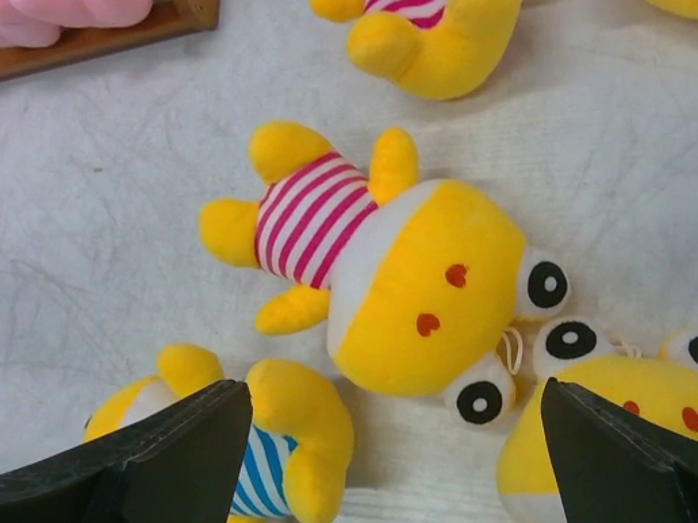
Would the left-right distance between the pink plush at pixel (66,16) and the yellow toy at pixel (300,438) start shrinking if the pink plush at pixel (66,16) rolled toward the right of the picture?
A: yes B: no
A
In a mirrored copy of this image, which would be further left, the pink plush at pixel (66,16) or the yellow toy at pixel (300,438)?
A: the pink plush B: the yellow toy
B
